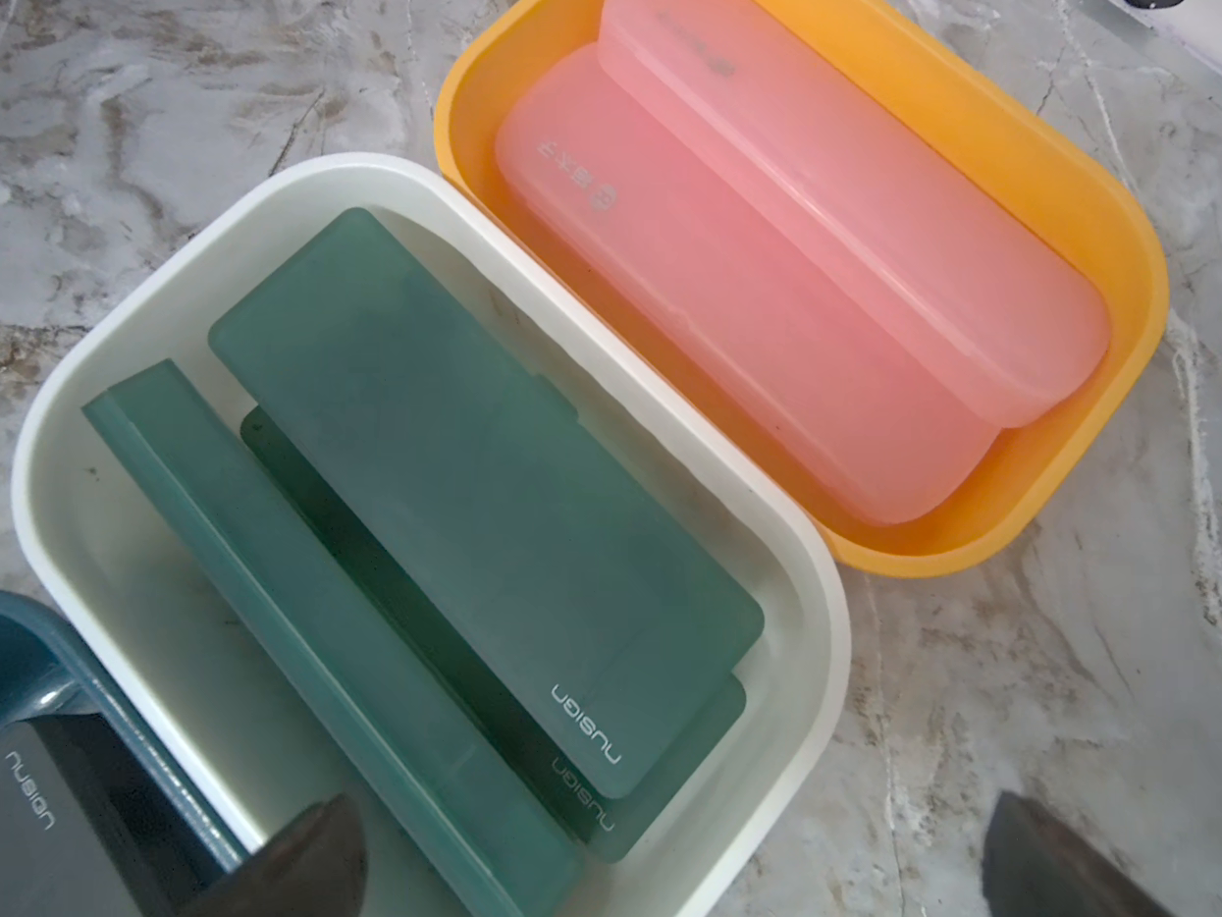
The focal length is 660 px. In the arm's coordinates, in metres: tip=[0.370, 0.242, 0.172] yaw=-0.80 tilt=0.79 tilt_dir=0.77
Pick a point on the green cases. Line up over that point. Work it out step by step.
Green cases: pixel (485, 527)
Where the gripper would land: (678, 759)
Gap right in the picture ≈ -0.060 m
Gap up in the picture ≈ 0.063 m
Picture right, in the arm's axes = (cos(yaw), sin(yaw)) = (cos(-0.80), sin(-0.80)) = (0.697, -0.717)
Picture up, in the arm's axes = (-sin(yaw), cos(yaw)) = (0.717, 0.697)
Move = gap right × picture right + gap up × picture up = -0.060 × (0.697, -0.717) + 0.063 × (0.717, 0.697) = (0.003, 0.087) m
Target = tip + move = (0.370, 0.242) + (0.003, 0.087) = (0.373, 0.329) m
Distance to move = √(0.003² + 0.087²) = 0.087 m
Lined up to begin with (within 0.02 m)? 0.087 ≥ 0.02, so no
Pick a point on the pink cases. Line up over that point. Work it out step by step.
Pink cases: pixel (767, 283)
Where the gripper would land: (678, 759)
Gap right in the picture ≈ 0.031 m
Gap up in the picture ≈ 0.150 m
Picture right, in the arm's axes = (cos(yaw), sin(yaw)) = (cos(-0.80), sin(-0.80)) = (0.697, -0.717)
Picture up, in the arm's axes = (-sin(yaw), cos(yaw)) = (0.717, 0.697)
Move = gap right × picture right + gap up × picture up = 0.031 × (0.697, -0.717) + 0.150 × (0.717, 0.697) = (0.129, 0.082) m
Target = tip + move = (0.370, 0.242) + (0.129, 0.082) = (0.499, 0.324) m
Distance to move = √(0.129² + 0.082²) = 0.153 m
Lined up to begin with (within 0.02 m)? 0.153 ≥ 0.02, so no
